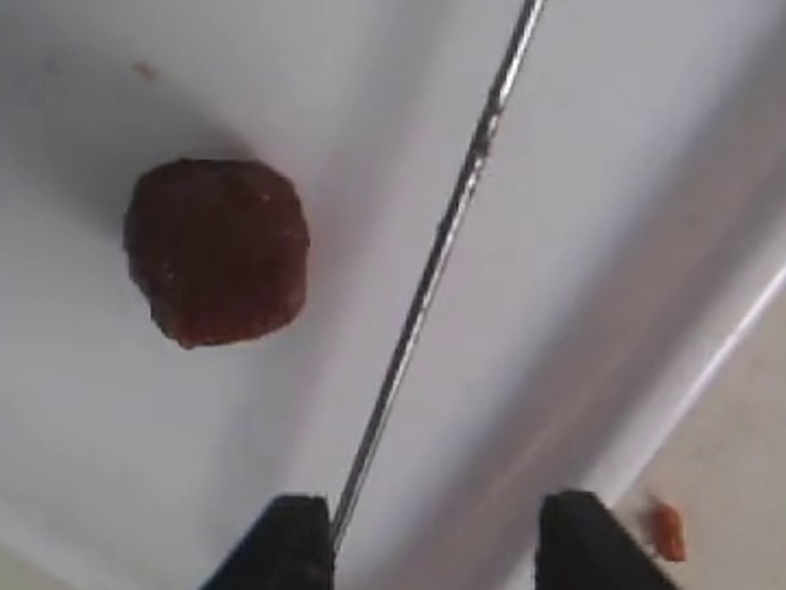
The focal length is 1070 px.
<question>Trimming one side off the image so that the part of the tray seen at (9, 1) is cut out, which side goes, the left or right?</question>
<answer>Left</answer>
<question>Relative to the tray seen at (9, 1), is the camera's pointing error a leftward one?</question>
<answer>No</answer>
